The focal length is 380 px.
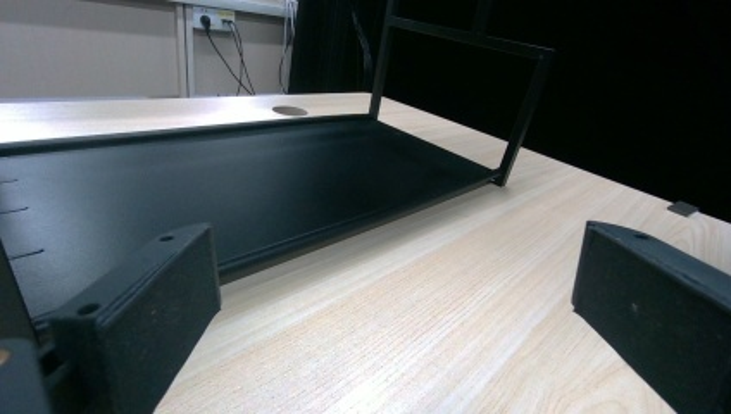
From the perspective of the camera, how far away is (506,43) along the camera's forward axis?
1.147ft

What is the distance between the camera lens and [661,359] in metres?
0.07

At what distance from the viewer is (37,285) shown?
0.17 m

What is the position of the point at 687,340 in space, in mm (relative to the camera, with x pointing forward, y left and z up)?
(64, -55, -23)

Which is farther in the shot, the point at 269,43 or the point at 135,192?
the point at 269,43

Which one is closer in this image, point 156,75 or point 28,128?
point 28,128

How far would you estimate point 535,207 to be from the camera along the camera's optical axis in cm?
35.4

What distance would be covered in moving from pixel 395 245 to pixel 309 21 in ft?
5.27

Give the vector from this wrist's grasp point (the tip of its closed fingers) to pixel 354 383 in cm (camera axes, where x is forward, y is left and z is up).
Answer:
(4.2, 1.4, -6.6)

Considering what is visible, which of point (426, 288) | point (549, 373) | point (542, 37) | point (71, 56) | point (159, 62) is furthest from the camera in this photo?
point (159, 62)

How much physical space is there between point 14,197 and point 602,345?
34.5 centimetres

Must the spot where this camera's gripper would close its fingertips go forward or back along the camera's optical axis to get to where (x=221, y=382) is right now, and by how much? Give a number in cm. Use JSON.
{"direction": "forward", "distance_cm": 3.2}

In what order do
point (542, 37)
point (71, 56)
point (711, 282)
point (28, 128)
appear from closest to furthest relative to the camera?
point (711, 282), point (28, 128), point (542, 37), point (71, 56)

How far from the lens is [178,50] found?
59.66 inches

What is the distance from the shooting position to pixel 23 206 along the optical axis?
215 mm

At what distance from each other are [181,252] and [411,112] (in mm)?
584

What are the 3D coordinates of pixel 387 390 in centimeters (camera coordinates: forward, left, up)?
(15.5, -0.9, -7.6)

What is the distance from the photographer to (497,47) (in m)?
0.36

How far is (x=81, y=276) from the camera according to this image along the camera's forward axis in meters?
0.17

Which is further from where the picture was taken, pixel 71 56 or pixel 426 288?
pixel 71 56

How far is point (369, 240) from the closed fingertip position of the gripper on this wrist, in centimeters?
14.3

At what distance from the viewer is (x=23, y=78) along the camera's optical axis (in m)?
1.24

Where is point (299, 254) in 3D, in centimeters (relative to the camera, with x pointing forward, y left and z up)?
(22.6, 4.0, -2.8)

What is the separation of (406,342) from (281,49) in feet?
6.19

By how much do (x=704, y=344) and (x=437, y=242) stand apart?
0.21 metres

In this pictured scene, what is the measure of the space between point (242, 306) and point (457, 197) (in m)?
0.23

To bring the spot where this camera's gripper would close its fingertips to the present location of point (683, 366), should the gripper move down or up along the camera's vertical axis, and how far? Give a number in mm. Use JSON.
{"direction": "down", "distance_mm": 20}
